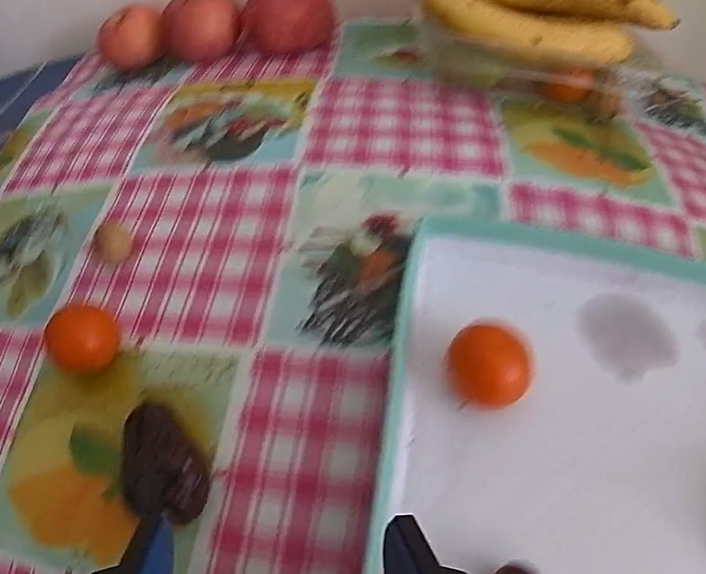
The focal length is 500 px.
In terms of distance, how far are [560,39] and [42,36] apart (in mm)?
545

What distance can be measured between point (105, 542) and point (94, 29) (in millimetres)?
543

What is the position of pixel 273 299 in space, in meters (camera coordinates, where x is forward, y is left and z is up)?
(0.245, 0.039, -0.006)

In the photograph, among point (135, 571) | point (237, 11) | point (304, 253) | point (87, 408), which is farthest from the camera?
point (237, 11)

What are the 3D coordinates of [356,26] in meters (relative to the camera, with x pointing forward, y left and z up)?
(0.441, -0.013, 0.258)

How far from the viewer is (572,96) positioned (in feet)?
1.10

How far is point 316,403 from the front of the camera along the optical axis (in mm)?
210

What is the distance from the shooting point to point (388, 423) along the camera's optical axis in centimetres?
17.3

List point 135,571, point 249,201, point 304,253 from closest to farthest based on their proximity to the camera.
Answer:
point 135,571 < point 304,253 < point 249,201

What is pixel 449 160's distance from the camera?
0.968 feet

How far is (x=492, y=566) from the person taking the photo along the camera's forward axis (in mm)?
162

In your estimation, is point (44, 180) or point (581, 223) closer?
point (581, 223)

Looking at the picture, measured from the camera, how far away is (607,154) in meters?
0.30

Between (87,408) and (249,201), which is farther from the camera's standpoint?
(249,201)

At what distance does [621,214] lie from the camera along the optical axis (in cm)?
26.8

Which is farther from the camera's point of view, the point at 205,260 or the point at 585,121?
the point at 585,121

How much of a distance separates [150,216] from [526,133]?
0.25 m

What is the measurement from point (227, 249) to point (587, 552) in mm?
230

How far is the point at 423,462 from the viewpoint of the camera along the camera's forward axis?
19.0 centimetres

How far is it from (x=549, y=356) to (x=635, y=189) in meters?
0.15

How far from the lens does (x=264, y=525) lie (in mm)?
177

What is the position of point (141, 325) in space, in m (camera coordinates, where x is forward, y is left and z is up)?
(0.239, 0.108, -0.017)

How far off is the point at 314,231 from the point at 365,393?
0.10m
